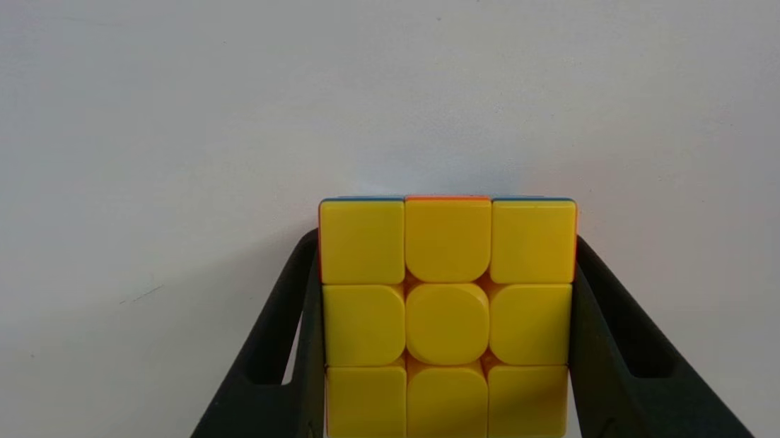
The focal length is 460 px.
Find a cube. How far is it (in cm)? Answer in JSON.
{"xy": [446, 318], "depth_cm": 11.1}
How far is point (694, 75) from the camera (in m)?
0.15
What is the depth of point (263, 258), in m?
0.15
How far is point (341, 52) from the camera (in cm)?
14.4
